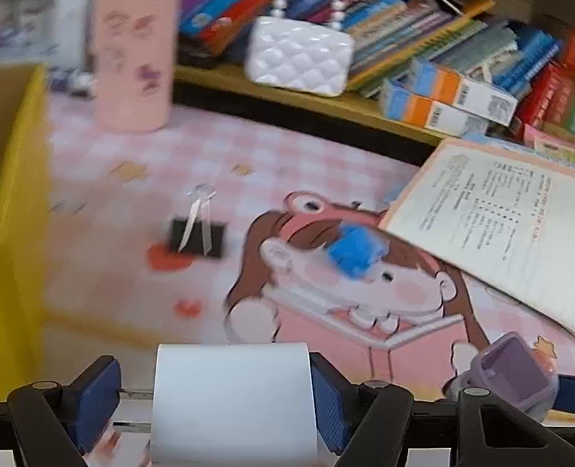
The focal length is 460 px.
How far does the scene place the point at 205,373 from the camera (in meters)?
0.130

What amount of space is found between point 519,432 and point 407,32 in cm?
57.9

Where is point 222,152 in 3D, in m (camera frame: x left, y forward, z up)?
(0.066, 0.474, 0.084)

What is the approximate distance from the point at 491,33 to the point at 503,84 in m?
0.075

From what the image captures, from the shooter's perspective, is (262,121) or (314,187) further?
(262,121)

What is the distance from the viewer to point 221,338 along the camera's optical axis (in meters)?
0.276

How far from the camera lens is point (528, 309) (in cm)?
38.1

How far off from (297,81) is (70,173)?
0.980 ft

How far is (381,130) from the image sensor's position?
22.98 inches

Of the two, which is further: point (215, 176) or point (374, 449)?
point (215, 176)

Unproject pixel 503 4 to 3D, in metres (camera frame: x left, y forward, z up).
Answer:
(-0.326, 0.561, 0.330)

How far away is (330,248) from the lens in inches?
13.87

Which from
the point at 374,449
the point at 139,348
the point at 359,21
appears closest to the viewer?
the point at 374,449

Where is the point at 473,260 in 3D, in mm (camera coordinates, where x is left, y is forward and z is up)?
(-169, 394, -23)

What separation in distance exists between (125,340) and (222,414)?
0.514 ft

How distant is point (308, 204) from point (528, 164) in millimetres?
273

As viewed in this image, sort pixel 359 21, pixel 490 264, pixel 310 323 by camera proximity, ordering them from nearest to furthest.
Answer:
pixel 310 323, pixel 490 264, pixel 359 21

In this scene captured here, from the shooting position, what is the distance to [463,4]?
0.555m

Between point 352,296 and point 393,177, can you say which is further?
point 393,177

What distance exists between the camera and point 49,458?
0.204 feet

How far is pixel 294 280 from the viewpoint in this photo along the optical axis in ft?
1.108

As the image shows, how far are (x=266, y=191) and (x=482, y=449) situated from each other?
37.2cm

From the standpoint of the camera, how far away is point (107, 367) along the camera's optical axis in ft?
0.391
